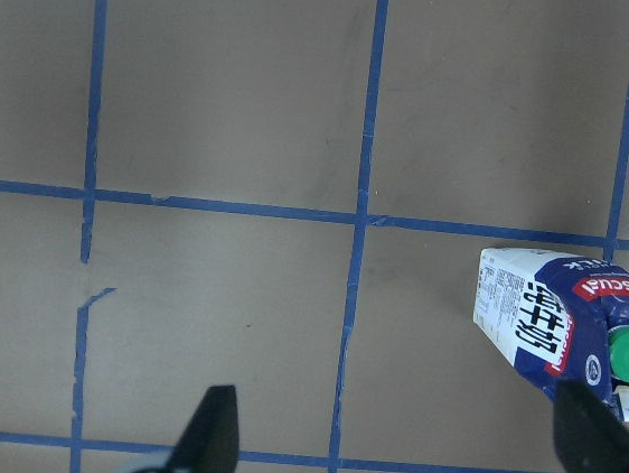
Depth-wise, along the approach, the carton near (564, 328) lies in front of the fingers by 18.2 cm.
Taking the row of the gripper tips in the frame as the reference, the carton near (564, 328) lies above it.
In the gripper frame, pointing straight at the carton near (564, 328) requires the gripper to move down.
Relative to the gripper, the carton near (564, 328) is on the right.
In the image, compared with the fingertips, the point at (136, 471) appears lower.
